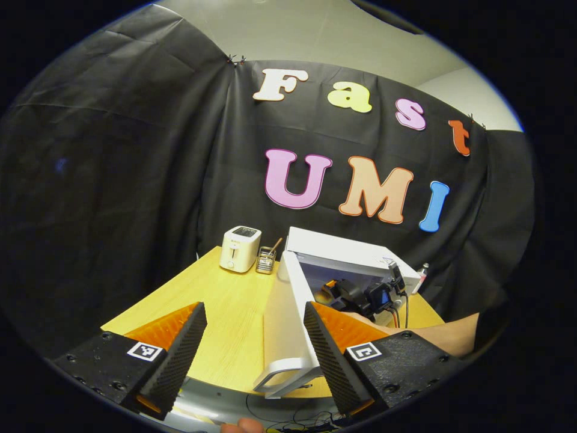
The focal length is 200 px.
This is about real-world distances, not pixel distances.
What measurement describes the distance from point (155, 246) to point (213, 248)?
26.5 centimetres

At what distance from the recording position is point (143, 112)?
41.8 cm

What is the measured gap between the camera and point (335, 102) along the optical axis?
31.24 inches

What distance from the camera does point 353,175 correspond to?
82.2 cm

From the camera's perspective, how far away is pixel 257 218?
0.91 m

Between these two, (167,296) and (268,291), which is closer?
(167,296)

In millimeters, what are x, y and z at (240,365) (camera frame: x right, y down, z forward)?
(-77, 340, 266)

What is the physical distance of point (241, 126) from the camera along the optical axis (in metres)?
0.84

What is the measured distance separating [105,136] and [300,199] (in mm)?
826

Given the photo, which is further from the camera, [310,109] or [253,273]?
[310,109]

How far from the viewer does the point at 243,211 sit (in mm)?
907

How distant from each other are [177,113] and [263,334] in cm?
89.9

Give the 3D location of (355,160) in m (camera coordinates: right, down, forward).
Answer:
(0.313, -0.283, 0.809)

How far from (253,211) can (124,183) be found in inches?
23.37

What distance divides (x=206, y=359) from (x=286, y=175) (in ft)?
2.74

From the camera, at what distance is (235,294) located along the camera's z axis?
52.2cm

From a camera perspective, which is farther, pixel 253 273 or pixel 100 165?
pixel 253 273

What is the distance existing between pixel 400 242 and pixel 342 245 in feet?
1.62

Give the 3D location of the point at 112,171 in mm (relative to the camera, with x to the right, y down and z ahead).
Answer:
(-523, -166, 385)

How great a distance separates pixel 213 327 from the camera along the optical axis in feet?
1.18

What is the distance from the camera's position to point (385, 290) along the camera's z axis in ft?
1.04

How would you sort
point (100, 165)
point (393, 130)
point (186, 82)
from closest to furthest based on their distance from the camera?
point (100, 165) → point (186, 82) → point (393, 130)

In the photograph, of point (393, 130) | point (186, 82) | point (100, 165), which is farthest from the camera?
point (393, 130)
